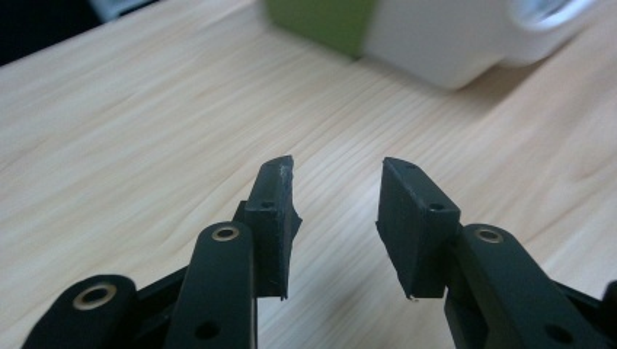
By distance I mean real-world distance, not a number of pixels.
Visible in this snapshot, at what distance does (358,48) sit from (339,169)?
10.5 centimetres

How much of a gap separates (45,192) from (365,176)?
8.17 inches

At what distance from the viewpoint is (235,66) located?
0.270 metres

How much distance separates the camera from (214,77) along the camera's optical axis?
263mm

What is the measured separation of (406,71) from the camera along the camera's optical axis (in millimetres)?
216

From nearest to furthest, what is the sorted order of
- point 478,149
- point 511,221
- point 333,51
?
point 511,221 → point 478,149 → point 333,51

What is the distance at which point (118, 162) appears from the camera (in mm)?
214

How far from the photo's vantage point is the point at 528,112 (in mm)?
183

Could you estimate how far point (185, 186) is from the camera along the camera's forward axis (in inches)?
7.49

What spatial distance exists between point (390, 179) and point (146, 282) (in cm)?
13.0

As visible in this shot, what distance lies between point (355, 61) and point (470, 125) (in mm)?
103

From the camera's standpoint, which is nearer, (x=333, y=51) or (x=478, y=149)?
(x=478, y=149)

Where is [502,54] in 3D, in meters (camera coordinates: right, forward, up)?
(0.100, 0.161, 0.062)

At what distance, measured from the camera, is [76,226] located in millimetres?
184

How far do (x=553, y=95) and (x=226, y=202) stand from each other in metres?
0.204

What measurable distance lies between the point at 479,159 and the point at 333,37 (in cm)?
14.0

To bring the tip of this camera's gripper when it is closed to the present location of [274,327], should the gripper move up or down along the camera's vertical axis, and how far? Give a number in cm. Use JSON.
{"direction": "down", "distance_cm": 5.6}

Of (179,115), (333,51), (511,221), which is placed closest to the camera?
(511,221)

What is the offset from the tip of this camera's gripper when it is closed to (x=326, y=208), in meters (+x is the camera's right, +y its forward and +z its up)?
(0.000, 0.050, -0.010)

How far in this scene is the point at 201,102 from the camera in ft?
0.798

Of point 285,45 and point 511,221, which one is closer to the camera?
point 511,221

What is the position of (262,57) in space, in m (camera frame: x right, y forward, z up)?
(-0.040, 0.272, 0.101)

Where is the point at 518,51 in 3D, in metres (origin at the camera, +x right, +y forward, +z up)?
(0.104, 0.155, 0.061)

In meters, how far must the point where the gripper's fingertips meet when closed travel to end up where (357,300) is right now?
0.050

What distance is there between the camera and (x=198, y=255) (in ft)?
0.217

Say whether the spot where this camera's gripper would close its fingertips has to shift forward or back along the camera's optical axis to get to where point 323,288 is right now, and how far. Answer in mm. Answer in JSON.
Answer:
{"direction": "forward", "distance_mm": 23}

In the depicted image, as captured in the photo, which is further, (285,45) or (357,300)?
(285,45)
